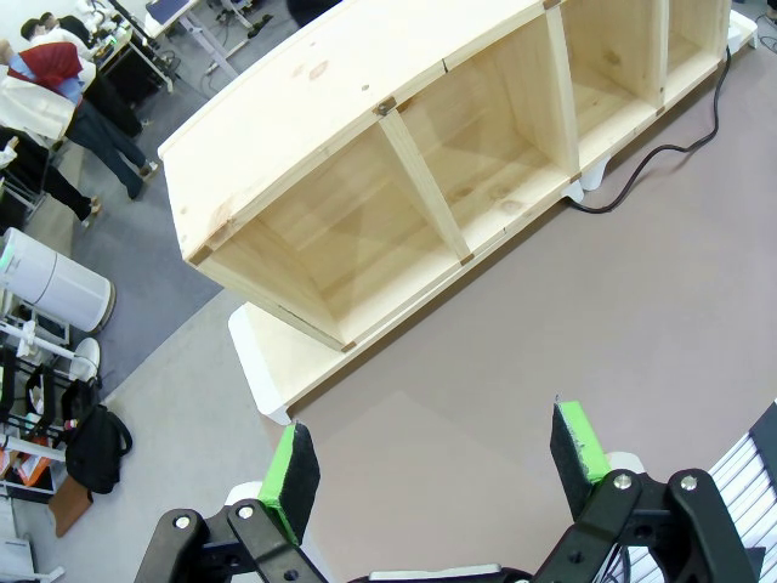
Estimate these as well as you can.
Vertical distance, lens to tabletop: 549 mm
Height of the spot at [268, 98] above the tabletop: 341 mm
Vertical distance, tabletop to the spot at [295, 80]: 341 mm
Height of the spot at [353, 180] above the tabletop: 115 mm
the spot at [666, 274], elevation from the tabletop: 0 mm
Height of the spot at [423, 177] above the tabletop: 235 mm
